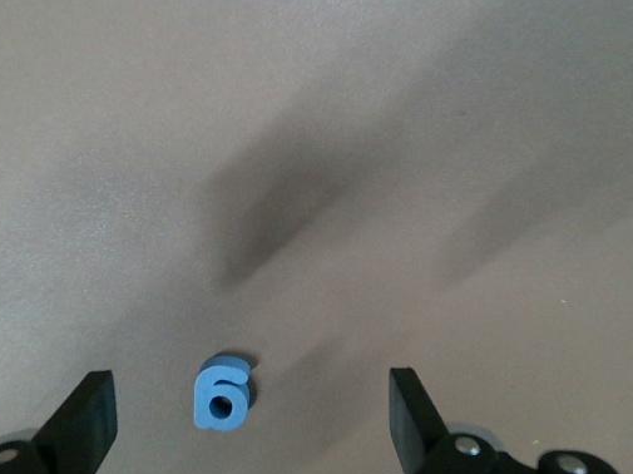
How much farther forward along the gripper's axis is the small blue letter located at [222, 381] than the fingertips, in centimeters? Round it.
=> About 5 centimeters.
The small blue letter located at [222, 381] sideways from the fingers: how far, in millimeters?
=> For the small blue letter located at [222, 381]: 16 millimeters to the left.
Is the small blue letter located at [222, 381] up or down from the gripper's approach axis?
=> For pointing at the small blue letter located at [222, 381], the required vertical shift in the gripper frame is down.
